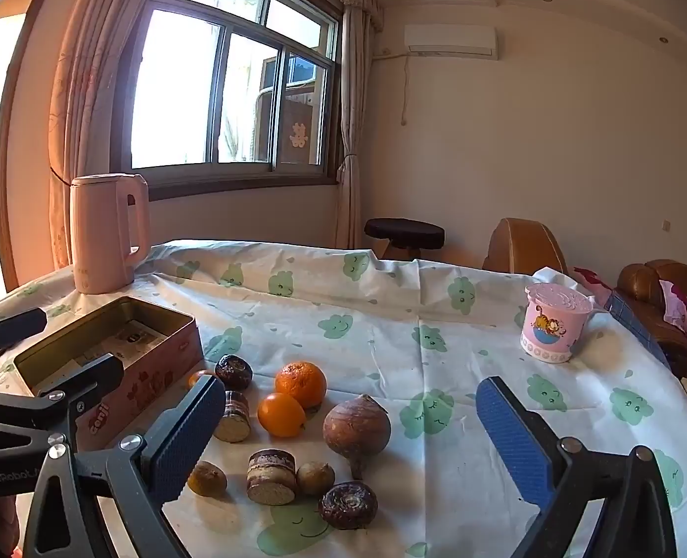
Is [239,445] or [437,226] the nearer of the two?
[239,445]

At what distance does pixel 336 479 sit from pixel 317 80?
2.611 m

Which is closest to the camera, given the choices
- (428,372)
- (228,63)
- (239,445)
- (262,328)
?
(239,445)

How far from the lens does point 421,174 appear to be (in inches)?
94.45

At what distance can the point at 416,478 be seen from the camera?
183 mm

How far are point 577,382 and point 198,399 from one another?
40.3cm

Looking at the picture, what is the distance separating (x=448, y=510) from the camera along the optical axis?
0.504ft

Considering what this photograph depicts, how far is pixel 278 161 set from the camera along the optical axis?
1898 millimetres

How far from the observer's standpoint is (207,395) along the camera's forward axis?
92 millimetres

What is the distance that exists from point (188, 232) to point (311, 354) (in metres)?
1.304

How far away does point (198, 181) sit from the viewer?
4.442 feet

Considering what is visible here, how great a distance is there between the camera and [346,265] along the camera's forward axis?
493 mm

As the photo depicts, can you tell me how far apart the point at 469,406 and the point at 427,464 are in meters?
0.088

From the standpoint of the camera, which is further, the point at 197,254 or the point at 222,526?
the point at 197,254

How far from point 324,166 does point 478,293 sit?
2146 millimetres

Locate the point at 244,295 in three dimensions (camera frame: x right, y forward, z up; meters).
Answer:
(-0.155, 0.459, -0.026)

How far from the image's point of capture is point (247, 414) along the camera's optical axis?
0.212m

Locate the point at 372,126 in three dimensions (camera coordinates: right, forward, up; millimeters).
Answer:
(254, 2470, 1371)

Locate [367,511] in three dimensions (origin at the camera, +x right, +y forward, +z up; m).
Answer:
(0.013, 0.140, -0.136)

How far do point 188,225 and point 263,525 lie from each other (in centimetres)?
147.3

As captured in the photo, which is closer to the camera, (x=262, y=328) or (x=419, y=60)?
(x=262, y=328)

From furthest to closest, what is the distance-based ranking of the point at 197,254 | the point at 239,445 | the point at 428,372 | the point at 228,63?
the point at 228,63
the point at 197,254
the point at 428,372
the point at 239,445

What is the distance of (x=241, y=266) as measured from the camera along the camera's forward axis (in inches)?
19.77
